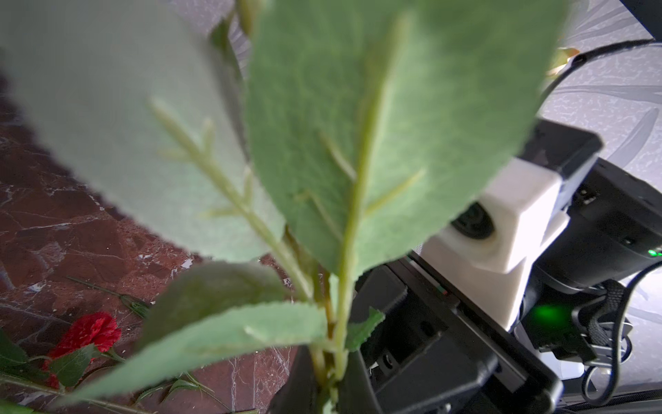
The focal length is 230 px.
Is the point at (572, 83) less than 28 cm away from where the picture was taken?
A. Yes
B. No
B
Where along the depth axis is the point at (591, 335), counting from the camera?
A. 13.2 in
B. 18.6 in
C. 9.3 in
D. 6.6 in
D
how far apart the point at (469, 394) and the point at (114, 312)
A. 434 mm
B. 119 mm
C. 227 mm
A
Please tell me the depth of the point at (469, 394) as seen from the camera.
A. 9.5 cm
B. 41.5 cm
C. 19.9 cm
A
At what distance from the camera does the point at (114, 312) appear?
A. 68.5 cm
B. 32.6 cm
B
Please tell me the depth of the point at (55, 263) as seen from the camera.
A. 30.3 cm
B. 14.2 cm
A
